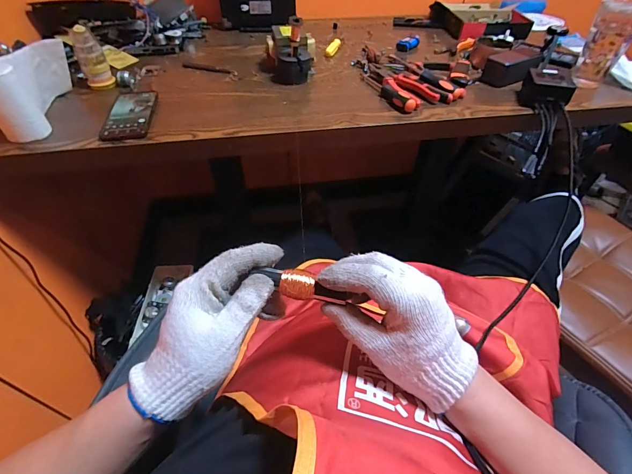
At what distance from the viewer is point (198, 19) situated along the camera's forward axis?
3.004 ft

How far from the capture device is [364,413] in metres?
0.266

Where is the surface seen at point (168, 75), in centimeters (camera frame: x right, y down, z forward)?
(-31.0, -34.0, 70.8)

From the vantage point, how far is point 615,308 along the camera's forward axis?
70.0 centimetres

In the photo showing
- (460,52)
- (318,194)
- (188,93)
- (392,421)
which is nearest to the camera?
(392,421)

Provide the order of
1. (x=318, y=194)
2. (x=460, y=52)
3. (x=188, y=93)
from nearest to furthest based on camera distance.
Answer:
(x=188, y=93) < (x=460, y=52) < (x=318, y=194)

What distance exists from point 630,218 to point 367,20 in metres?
1.375

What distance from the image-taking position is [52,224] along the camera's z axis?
0.753m

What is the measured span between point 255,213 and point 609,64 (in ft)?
3.219

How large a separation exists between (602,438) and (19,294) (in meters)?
0.969

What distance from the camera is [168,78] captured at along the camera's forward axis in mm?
695

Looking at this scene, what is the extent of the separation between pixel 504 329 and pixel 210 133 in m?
0.557

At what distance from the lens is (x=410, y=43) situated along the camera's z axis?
822 mm

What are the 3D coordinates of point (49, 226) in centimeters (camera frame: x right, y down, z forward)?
(-59.2, -2.3, 74.8)

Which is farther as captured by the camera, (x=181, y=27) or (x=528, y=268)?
(x=181, y=27)

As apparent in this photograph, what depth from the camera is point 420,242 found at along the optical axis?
1284mm

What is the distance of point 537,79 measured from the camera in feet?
2.022

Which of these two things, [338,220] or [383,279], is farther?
[338,220]

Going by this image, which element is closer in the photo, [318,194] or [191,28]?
[191,28]

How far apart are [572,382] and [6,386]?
895 millimetres

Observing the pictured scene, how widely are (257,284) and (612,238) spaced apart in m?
0.916

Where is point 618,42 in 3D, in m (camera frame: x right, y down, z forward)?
(0.566, -0.363, 0.628)

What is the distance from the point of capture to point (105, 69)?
2.117 ft
